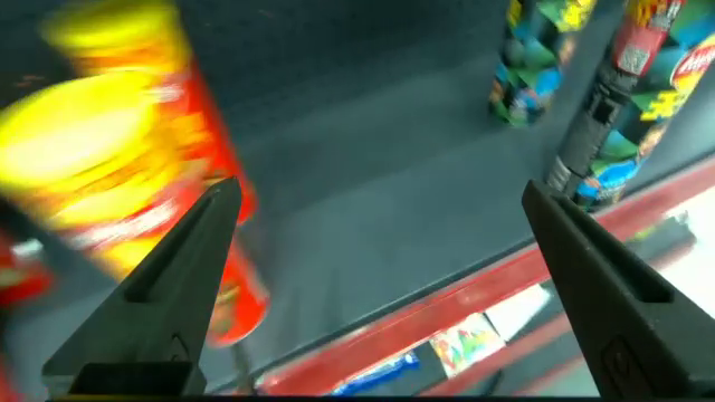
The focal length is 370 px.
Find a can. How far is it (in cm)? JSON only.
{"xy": [544, 21], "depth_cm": 35.4}
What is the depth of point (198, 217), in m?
0.104
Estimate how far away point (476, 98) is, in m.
0.483
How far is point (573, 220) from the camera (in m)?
0.105
